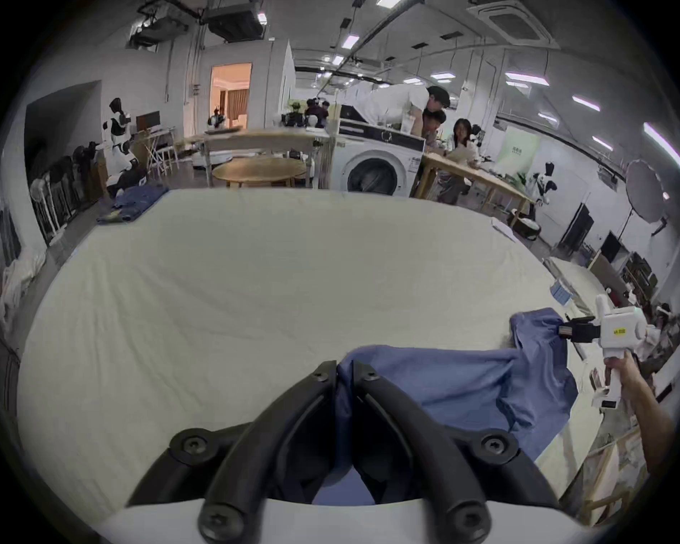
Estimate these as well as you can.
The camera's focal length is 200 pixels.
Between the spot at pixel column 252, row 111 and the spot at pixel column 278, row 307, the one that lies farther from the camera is the spot at pixel column 252, row 111.
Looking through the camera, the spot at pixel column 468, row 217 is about 85 cm away.
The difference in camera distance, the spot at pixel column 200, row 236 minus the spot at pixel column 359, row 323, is 10 cm.
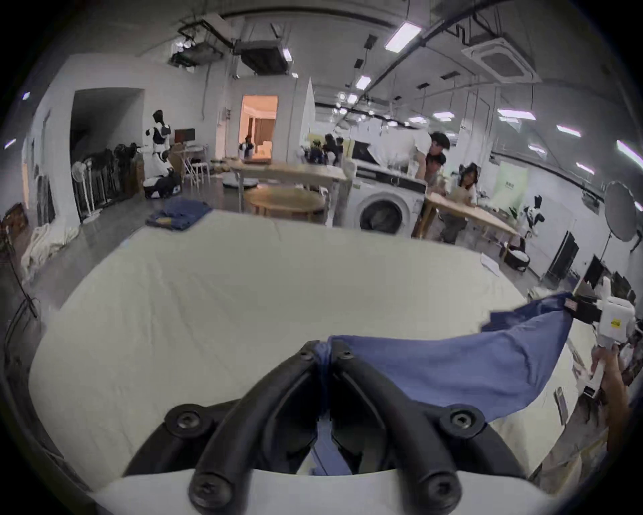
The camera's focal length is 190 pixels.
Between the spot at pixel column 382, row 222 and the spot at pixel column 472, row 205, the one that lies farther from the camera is the spot at pixel column 472, row 205.
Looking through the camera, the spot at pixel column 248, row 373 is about 28 cm away.
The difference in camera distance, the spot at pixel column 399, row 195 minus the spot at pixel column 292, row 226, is 44 cm.
